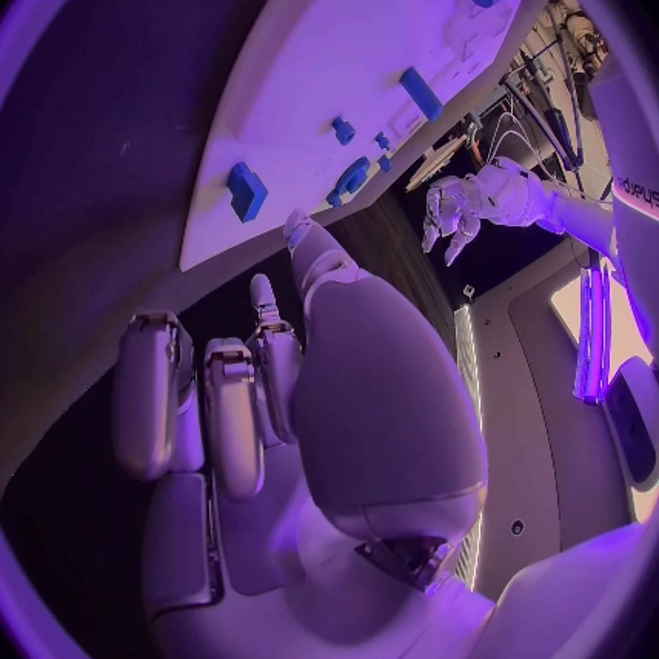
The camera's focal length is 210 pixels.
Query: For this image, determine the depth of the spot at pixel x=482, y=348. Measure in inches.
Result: approx. 81.3 inches
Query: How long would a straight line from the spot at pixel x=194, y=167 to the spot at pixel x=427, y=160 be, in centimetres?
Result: approx. 177.4 centimetres
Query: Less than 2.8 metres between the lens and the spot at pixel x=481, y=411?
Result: yes
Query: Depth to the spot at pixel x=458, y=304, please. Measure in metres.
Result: approx. 3.021 metres
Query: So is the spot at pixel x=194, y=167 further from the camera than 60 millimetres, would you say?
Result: yes
